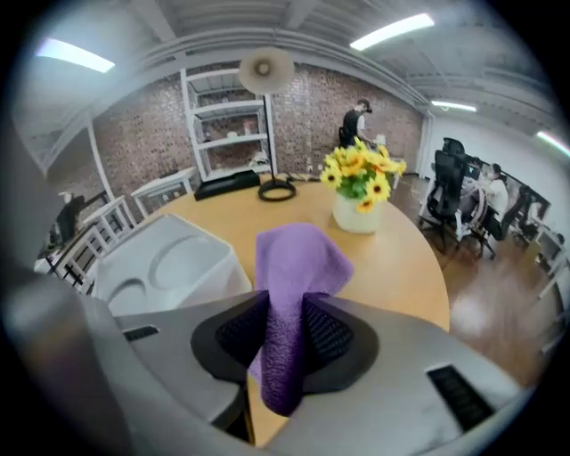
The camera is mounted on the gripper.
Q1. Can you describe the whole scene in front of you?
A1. My gripper is holding a purple cloth over a round wooden table, which also has a pot of yellow flowers, a white container and a lamp on it. Behind the table are white shelves against a brick wall. A person in dark clothes stands in the background, and there are office chairs and desks off to the right.

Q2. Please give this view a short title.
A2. A Robot Gripper at Work in a Brick-Walled Office.

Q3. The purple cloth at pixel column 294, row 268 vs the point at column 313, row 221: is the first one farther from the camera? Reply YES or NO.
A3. NO

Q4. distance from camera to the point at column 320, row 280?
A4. 11 cm

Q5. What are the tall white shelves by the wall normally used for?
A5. They are normally used for storing or displaying things.

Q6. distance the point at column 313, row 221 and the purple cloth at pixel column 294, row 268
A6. 25 cm

